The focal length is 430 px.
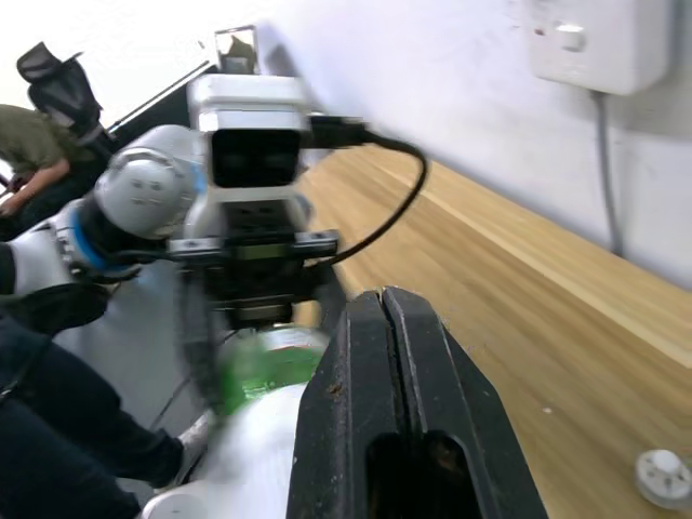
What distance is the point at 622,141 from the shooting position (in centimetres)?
32.2

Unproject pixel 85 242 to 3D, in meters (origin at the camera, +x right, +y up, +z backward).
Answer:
(-0.183, 0.011, -0.290)

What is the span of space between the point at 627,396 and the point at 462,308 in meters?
0.152

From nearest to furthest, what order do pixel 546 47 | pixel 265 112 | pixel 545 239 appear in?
pixel 265 112, pixel 546 47, pixel 545 239

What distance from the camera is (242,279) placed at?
19.3 cm

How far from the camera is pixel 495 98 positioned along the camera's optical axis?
1.428 feet

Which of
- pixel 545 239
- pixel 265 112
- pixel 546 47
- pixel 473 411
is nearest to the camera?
pixel 473 411

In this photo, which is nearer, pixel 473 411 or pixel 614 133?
pixel 473 411

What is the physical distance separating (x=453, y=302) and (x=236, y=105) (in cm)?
31.9

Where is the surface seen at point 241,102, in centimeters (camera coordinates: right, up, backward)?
(-4.1, 5.9, -15.9)

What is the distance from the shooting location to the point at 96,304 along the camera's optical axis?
32.6 cm

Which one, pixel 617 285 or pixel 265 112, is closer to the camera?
pixel 265 112

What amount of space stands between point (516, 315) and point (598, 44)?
223 mm

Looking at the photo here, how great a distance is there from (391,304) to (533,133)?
400mm

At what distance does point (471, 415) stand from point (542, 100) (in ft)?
1.251

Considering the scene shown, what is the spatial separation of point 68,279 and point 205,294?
0.597ft

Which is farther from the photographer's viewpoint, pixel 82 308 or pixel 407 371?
pixel 82 308

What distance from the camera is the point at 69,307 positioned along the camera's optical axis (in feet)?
1.021

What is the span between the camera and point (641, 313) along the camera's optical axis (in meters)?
0.339

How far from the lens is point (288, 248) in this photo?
189 mm

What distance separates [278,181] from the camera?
19.0cm

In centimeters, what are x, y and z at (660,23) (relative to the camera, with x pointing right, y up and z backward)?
(16.3, 12.4, -21.9)

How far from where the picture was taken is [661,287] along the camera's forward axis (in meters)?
0.347
